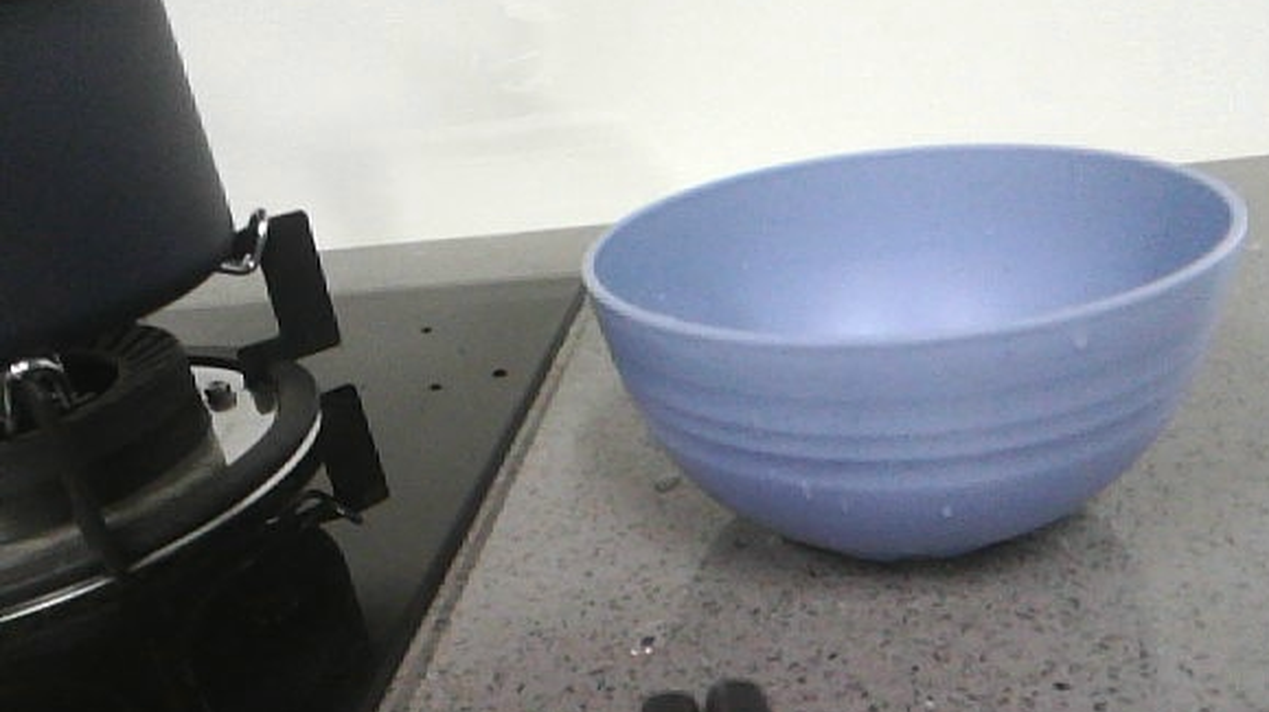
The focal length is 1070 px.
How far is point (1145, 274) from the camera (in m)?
0.286
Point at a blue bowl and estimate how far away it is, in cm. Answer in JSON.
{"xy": [921, 342], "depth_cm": 18.9}
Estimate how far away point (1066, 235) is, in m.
0.311
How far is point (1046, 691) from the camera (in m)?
0.215
